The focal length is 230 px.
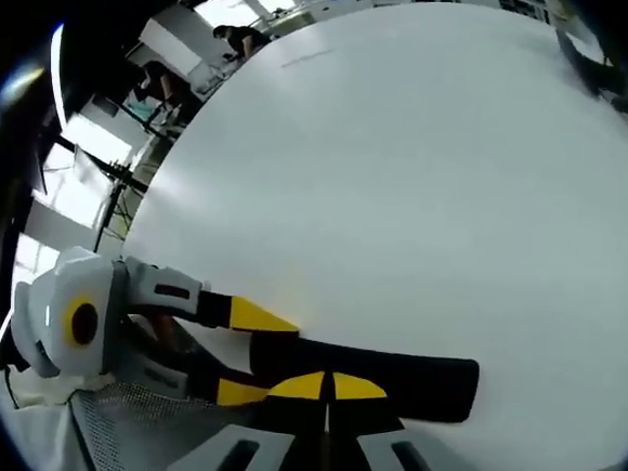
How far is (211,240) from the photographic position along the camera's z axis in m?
0.26

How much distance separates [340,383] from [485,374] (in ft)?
0.29

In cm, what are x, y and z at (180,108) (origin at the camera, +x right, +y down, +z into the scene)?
(-124.7, -122.5, 163.8)

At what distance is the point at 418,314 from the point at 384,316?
0.071ft

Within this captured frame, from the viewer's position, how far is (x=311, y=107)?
281 mm

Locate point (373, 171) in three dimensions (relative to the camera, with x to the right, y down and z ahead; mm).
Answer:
(49, -55, 184)

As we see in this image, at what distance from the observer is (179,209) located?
0.36 m

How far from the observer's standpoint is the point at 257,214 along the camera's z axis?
0.763ft

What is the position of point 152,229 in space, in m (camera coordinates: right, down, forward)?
(-0.356, -0.026, 0.414)

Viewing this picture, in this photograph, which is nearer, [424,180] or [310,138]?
[424,180]

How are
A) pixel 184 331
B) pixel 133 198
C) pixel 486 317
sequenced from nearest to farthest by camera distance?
pixel 486 317
pixel 184 331
pixel 133 198

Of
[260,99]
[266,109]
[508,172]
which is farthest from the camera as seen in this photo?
[260,99]

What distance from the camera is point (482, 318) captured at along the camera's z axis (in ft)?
0.33

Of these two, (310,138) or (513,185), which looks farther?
(310,138)

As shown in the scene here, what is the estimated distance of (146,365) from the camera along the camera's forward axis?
0.346 feet

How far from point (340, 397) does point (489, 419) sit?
100mm

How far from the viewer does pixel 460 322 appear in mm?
107

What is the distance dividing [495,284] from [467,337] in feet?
0.12

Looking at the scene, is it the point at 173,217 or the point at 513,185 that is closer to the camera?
the point at 513,185

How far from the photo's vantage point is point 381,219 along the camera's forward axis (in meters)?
0.16

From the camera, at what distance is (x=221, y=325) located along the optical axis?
129 millimetres

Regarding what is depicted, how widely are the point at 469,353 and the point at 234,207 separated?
10.55 inches
